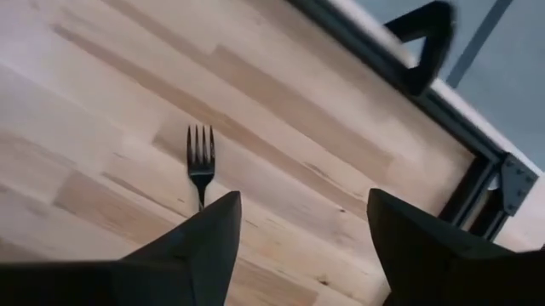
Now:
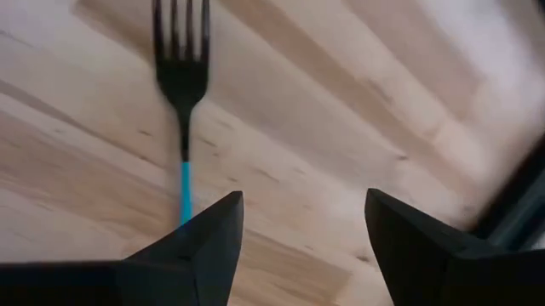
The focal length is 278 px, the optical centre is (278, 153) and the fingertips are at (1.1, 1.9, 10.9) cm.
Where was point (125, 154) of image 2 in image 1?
[170, 212]
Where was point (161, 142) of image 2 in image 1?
[189, 205]
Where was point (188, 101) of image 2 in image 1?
[204, 182]
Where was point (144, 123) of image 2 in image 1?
[180, 195]
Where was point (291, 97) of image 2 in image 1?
[262, 176]
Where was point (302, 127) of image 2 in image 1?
[270, 193]
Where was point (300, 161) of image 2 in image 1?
[269, 213]
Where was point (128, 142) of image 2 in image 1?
[172, 205]
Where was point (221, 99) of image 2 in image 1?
[222, 181]
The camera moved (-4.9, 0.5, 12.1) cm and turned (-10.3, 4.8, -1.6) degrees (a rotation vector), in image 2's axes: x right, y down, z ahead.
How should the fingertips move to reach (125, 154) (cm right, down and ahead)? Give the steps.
Match in image 1: (170, 212)
Lens distortion: small
With the camera's turn undone = (170, 212) rotated by (10.3, -4.8, 1.6) degrees = (144, 159)
Disparity in x = 144 − 125 = 19 px
Pixels from centre = 144 − 278 = -134 px
Depth = (focal length × move right − pixels from centre × move ahead) / disparity = (278 × (-4.9) − (-134) × 12.1) / 19 = (-1362.2 − (-1621.4)) / 19 = 259.2 / 19 = 13.6 cm
Right of the camera = (x − centre x) × depth / focal length = (125 − 278) × 13.6 / 278 = -7.5 cm
Down from the camera = (y − centre y) × depth / focal length = (154 − 153) × 13.6 / 278 = 0.0 cm
From the fingertips = (right, down, depth) − fingertips = (-7.5, 0.0, 13.6) − (1.1, 1.9, 10.9) = (-8.6, -1.9, 2.7) cm
Would the fingertips close on that exact spot? no
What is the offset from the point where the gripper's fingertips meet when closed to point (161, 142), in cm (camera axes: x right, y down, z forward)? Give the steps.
Match in image 1: (189, 205)
Lens distortion: small
With the camera's turn undone = (189, 205) rotated by (10.3, -4.8, 1.6) degrees = (163, 152)
Disparity in y = 152 − 142 = 10 px
Pixels from centre = 152 − 153 = -1 px
Depth = (focal length × move down − pixels from centre × move ahead) / disparity = (278 × 0.5 − (-1) × 12.1) / 10 = (139 − (-12.1)) / 10 = 151.1 / 10 = 15.1 cm
Right of the camera = (x − centre x) × depth / focal length = (161 − 278) × 15.1 / 278 = -6.4 cm
Down from the camera = (y − centre y) × depth / focal length = (142 − 153) × 15.1 / 278 = -0.6 cm
From the fingertips = (right, down, depth) − fingertips = (-6.4, -0.6, 15.1) − (1.1, 1.9, 10.9) = (-7.5, -2.5, 4.2) cm
Would the fingertips close on that exact spot? no
